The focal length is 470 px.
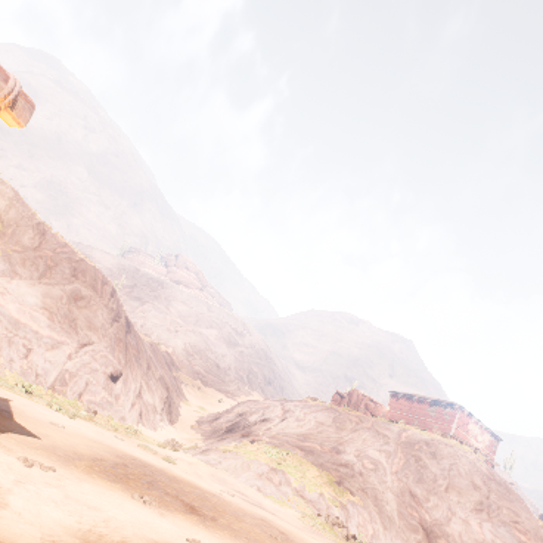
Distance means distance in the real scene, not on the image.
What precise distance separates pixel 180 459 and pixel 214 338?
43.1 m

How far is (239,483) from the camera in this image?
22.1 metres

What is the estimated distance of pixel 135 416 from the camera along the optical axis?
29.1m

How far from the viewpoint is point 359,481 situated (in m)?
26.8

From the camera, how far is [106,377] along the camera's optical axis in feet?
94.4

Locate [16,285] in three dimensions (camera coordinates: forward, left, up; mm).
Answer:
(27640, 15565, -1008)

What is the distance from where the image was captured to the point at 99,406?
26664 mm

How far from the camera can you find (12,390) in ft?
64.6

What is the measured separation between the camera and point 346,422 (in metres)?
33.5

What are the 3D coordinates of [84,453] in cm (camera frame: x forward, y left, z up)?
(1241, 529, -521)

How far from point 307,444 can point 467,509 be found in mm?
9928

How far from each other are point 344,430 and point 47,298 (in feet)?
71.2

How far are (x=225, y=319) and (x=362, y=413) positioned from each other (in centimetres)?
3572

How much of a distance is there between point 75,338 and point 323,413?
18.7 m

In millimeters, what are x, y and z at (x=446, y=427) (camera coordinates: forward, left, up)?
(47153, -17286, -15900)

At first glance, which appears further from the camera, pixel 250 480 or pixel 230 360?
pixel 230 360

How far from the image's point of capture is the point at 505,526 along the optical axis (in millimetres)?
27433

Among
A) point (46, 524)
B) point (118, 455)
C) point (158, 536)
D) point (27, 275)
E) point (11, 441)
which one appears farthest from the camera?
point (27, 275)

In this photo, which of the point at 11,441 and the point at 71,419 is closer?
the point at 11,441

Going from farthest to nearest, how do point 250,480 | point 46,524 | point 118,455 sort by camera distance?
point 250,480, point 118,455, point 46,524

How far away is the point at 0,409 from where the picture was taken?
43.6 ft

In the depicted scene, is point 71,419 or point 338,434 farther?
point 338,434

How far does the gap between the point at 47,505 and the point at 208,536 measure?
4.02 metres
